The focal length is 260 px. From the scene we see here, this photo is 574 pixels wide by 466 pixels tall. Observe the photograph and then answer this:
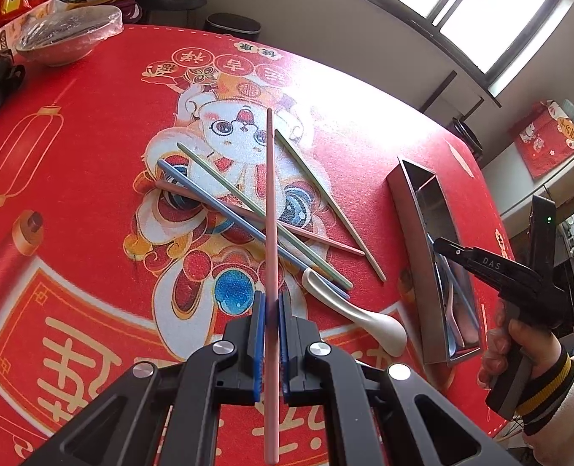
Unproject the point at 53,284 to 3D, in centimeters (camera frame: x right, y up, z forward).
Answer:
(-18.7, -4.3, 14.3)

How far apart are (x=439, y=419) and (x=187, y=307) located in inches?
7.22

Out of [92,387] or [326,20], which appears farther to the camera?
[326,20]

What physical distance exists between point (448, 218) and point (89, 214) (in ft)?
1.46

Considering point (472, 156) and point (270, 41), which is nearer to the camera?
point (472, 156)

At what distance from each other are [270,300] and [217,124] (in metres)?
0.25

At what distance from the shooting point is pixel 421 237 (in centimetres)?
28.7

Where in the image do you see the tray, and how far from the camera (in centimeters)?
(406, 200), 32.0 centimeters

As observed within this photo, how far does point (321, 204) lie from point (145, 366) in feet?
0.82

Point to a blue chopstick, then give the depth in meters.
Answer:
[236,218], 0.226 meters

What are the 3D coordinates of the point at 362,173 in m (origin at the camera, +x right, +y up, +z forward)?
(0.105, 0.082, 0.346)

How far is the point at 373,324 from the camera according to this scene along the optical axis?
0.748 feet

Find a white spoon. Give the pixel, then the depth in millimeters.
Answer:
[361,317], 231 millimeters

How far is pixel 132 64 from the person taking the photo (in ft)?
0.93

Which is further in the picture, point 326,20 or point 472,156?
point 326,20

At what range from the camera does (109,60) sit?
27.2cm

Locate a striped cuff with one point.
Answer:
(542, 389)

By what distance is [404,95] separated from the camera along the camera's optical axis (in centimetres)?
125.1

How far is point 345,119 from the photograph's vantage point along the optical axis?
0.40 meters

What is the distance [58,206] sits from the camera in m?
0.17

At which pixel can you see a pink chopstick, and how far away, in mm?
(270, 203), 151 mm

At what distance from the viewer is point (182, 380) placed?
0.197 ft
